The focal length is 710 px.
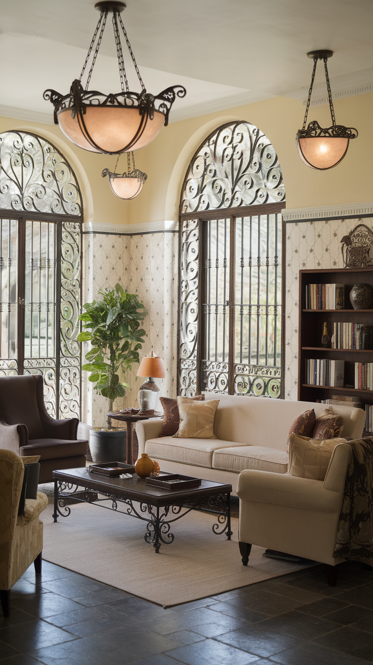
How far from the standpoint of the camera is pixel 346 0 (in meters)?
4.77

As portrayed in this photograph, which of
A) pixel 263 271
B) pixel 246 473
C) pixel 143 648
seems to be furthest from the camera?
pixel 263 271

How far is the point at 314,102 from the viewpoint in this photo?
23.1ft

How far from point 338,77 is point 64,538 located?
4.77 m

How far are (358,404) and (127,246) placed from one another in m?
4.35

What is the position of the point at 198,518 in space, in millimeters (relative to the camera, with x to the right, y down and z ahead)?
(105, 1641, 6281)

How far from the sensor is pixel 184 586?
450cm

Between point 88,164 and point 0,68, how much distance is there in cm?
218

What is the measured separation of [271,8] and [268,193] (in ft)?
10.4

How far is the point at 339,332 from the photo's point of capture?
6.72m

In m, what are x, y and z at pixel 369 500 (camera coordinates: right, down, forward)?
(1.21, 1.11, 4.68)

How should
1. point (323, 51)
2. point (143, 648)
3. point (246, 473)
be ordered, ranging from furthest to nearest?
1. point (323, 51)
2. point (246, 473)
3. point (143, 648)

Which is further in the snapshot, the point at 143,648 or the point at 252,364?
the point at 252,364

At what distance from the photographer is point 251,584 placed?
4578 millimetres

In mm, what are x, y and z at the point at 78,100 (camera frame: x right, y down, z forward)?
(-615, -1327, 4059)

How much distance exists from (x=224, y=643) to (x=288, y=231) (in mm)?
4670

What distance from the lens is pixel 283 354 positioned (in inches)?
296

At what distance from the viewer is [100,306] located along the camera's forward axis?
894 cm

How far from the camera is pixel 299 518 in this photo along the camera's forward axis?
185 inches

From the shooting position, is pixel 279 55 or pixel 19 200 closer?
pixel 279 55

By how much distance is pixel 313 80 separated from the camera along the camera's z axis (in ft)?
21.8

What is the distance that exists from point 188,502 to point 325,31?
3680 millimetres

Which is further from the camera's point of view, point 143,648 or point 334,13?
point 334,13
